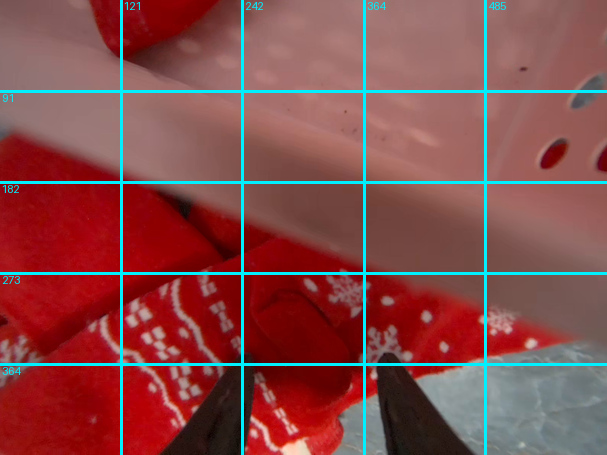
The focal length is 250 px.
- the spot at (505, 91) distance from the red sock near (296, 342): 103 millimeters
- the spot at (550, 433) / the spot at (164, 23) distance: 211 millimeters
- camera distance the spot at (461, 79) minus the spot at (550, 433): -27 millimeters
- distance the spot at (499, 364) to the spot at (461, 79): 106 millimeters
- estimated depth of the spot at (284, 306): 85 millimeters
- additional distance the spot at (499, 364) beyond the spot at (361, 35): 22 millimeters
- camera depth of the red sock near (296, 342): 87 millimeters
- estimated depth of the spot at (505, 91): 80 millimeters
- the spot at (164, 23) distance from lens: 82 millimeters
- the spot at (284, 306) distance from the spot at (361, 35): 87 millimeters
